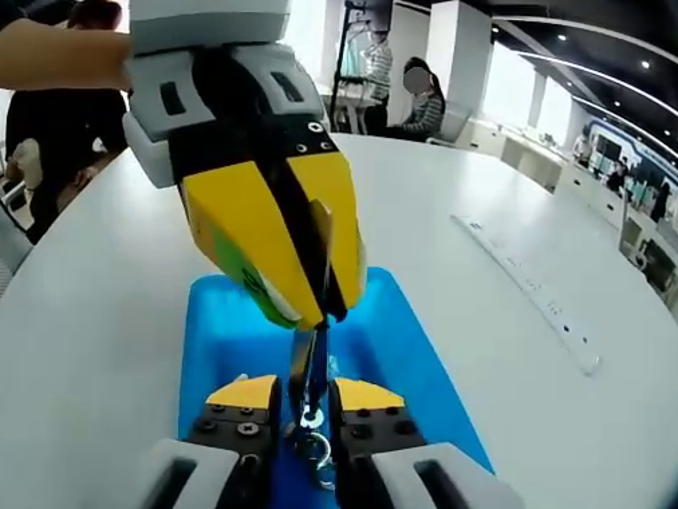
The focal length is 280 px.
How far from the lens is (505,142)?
2406mm

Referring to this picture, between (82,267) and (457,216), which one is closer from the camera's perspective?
(82,267)

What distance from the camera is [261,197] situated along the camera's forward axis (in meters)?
0.074

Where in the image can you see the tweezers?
[306,373]

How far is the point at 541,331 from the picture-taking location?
228 mm

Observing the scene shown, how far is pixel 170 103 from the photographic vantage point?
0.077m

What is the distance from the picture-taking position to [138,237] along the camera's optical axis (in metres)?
0.247

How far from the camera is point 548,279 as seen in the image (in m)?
0.307

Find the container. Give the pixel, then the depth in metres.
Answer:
(413, 352), 0.148 metres

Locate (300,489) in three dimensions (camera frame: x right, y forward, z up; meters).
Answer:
(-0.015, 0.107, -0.120)

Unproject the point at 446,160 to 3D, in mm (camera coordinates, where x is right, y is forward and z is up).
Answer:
(294, 694, 250)

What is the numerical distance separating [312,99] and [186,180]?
0.064 meters

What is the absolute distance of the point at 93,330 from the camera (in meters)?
0.149

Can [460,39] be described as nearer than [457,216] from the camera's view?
No

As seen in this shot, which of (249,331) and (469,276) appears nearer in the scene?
(249,331)

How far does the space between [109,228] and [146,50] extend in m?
0.260

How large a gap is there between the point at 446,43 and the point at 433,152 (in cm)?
364.6

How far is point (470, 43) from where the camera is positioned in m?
2.852

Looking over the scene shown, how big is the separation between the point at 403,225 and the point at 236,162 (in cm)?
29.5
